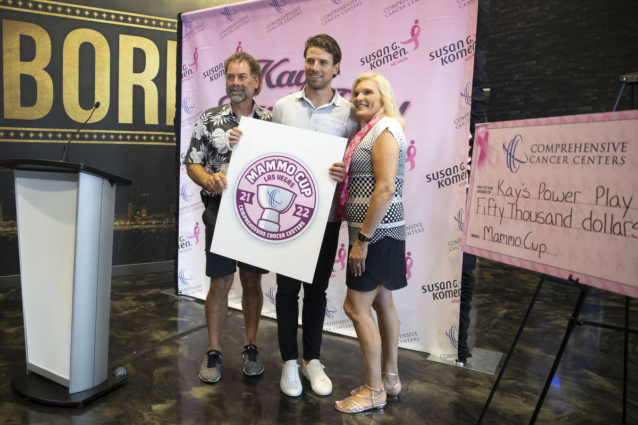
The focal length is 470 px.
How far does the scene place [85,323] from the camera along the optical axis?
2.04m

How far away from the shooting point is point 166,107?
14.9 ft

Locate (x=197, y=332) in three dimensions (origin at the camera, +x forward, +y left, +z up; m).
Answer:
(3.10, 0.80, -0.79)

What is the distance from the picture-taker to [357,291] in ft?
6.76

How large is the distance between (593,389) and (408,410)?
1.05 metres

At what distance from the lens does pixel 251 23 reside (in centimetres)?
339

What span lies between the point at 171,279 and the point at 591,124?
381 cm

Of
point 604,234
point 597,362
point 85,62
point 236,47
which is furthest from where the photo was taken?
point 85,62

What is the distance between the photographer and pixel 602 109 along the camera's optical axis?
5789mm

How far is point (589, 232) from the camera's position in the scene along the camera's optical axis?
4.82 ft

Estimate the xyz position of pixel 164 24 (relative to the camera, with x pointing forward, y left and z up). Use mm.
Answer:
(4402, 1445, 1757)

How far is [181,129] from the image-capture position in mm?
3752

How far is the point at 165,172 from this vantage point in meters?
4.56

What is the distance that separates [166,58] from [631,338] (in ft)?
14.6

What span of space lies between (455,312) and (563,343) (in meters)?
1.26

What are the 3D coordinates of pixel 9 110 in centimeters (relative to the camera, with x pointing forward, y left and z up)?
(388, 254, 84)

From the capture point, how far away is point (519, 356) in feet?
9.46

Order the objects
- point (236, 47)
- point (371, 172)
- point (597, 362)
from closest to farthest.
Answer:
point (371, 172) → point (597, 362) → point (236, 47)

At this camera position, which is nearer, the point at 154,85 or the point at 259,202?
the point at 259,202

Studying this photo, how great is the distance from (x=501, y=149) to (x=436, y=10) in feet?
4.13

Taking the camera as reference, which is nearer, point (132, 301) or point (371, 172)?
point (371, 172)

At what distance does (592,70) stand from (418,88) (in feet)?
14.2

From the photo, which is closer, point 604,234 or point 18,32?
point 604,234
